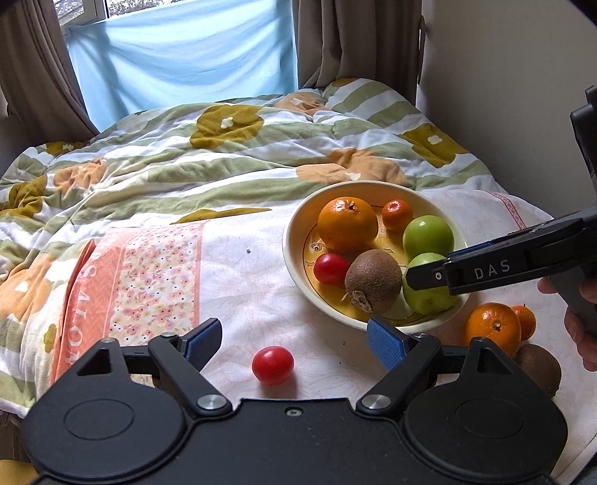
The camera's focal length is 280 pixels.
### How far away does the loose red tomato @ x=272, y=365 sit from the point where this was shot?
206mm

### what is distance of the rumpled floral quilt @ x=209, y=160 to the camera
745mm

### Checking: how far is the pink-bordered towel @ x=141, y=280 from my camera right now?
290mm

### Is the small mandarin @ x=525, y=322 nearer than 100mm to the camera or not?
no

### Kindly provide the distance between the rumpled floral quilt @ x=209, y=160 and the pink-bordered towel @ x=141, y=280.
553mm

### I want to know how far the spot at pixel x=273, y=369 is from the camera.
206mm

